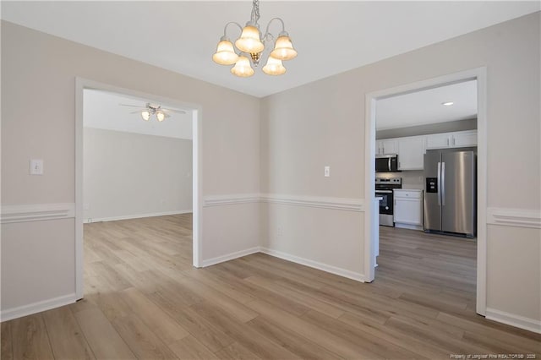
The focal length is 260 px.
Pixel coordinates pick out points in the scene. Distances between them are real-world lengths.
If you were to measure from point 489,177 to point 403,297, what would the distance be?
132cm

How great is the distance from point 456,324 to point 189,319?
2.11 metres

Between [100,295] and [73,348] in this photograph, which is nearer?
[73,348]

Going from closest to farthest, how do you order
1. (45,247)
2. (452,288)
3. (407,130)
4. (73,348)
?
1. (73,348)
2. (45,247)
3. (452,288)
4. (407,130)

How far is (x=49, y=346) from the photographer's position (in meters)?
1.78

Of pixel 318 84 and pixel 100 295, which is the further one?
pixel 318 84

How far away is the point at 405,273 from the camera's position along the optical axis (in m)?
3.17

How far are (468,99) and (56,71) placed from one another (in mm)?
5505

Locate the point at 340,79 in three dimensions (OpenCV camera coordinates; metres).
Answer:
(0.83, -1.21, 3.13)

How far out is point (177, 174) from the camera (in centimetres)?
851

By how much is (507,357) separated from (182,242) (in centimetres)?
432

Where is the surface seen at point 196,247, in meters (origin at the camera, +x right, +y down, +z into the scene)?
(-0.95, 0.87, 3.38)

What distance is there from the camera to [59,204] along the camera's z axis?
7.68 feet

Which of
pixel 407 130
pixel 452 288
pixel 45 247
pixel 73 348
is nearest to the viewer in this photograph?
pixel 73 348

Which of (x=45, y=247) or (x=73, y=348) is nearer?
(x=73, y=348)

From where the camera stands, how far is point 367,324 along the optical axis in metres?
2.07

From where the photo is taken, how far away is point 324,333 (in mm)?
1946

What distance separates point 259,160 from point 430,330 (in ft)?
9.57

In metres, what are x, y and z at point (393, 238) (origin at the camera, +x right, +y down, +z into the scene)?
(2.34, 1.12, 4.99)

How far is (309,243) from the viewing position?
3453 millimetres

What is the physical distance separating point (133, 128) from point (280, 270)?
6201 mm

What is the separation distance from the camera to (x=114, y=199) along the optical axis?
707 cm

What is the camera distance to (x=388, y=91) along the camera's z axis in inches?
108
